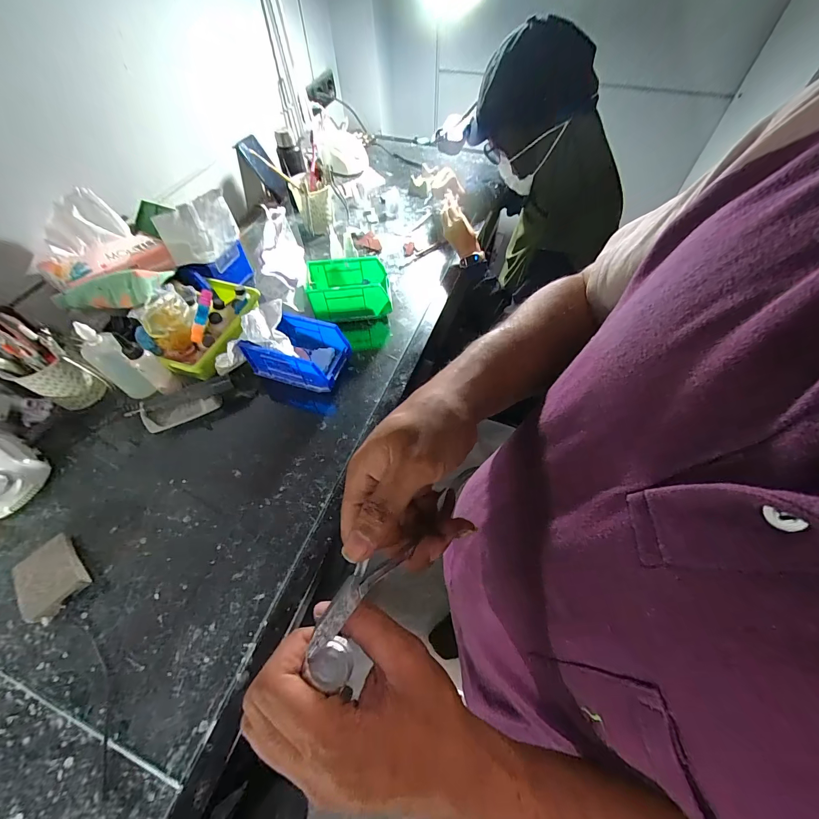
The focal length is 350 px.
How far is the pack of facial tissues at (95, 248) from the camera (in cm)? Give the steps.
Edges: (49, 214), (158, 292)
Real size ~ 23.0 cm
Size in the image = sqrt((158 - 49)**2 + (292 - 214)**2) = 134 px
Depth = focal length * real size / size in the image = 350 * 23.0 / 134 = 60.1 cm
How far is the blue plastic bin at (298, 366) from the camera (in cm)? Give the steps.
Edges: (240, 340), (344, 366)
Real size ~ 20.2 cm
Size in the image = sqrt((344 - 240)**2 + (366 - 340)**2) = 107 px
Depth = focal length * real size / size in the image = 350 * 20.2 / 107 = 66.1 cm
